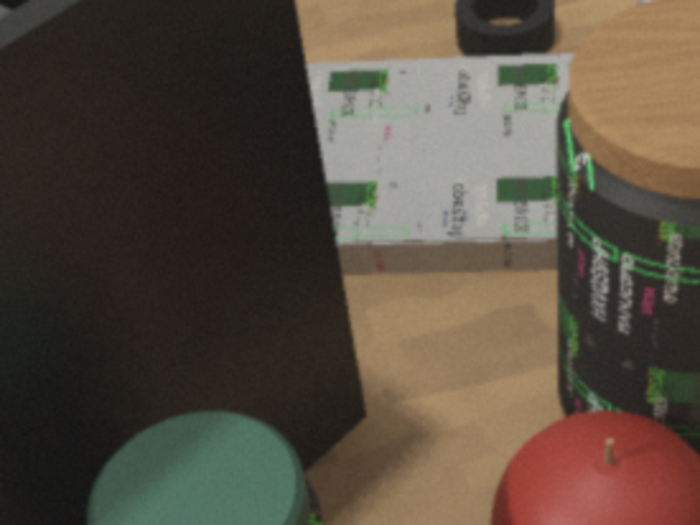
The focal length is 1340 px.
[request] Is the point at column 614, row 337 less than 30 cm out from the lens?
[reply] no
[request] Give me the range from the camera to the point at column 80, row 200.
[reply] The z-distance from the camera to the point at column 80, row 200 is 34.9 cm.
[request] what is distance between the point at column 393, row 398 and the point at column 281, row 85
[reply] The 3D distance between the point at column 393, row 398 and the point at column 281, row 85 comes to 16.3 cm.
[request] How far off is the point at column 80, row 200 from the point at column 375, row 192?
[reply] Straight-line distance, the point at column 375, row 192 to the point at column 80, row 200: 23.1 cm.
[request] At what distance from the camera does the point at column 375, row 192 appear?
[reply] The distance between the lens and the point at column 375, row 192 is 56.6 cm.
